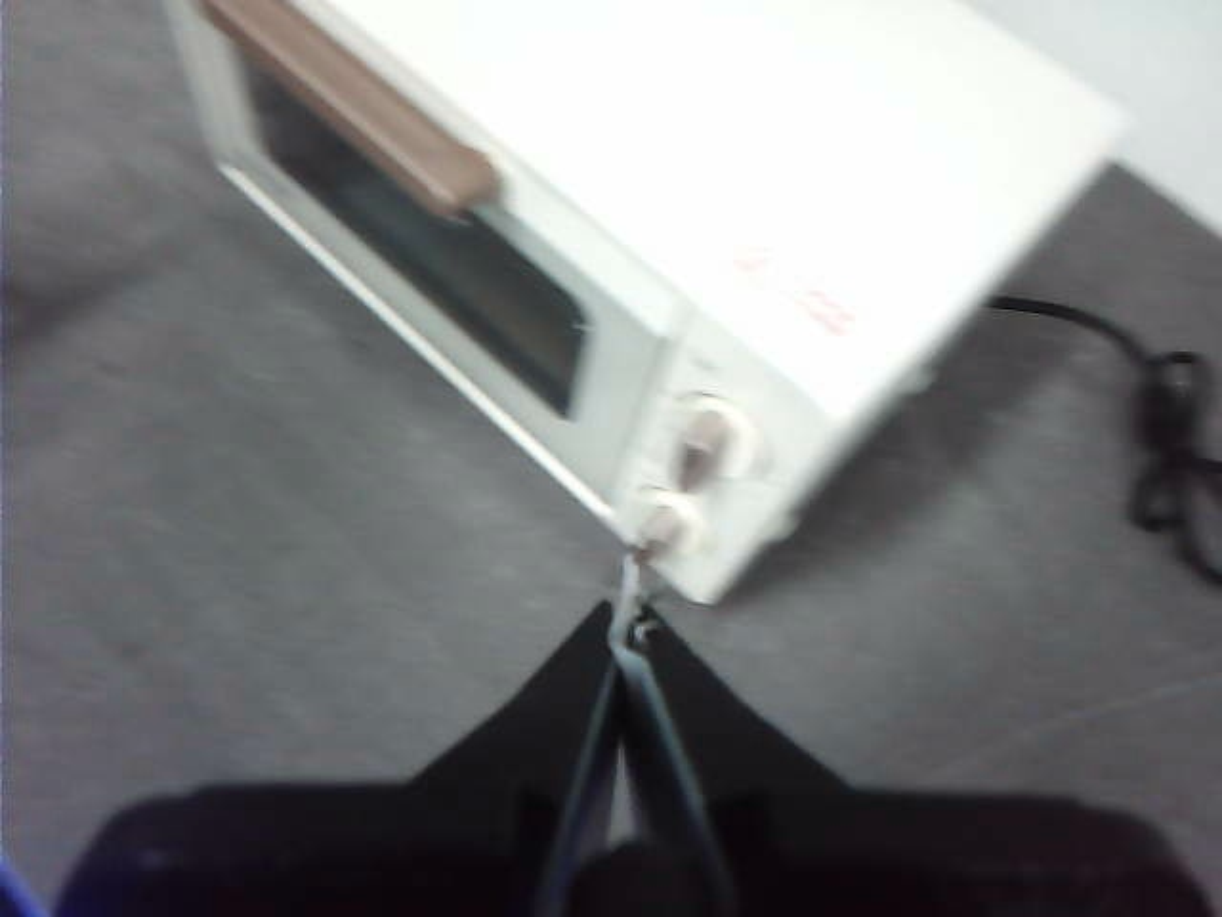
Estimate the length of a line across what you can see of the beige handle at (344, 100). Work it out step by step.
Real size ≈ 2.4 cm
Edges: (328, 121), (369, 69)
Apparent size = √((369 − 328)² + (121 − 69)²) = 66 px
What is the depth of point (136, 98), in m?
0.524
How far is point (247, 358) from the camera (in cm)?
45.5
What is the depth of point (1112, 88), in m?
0.621
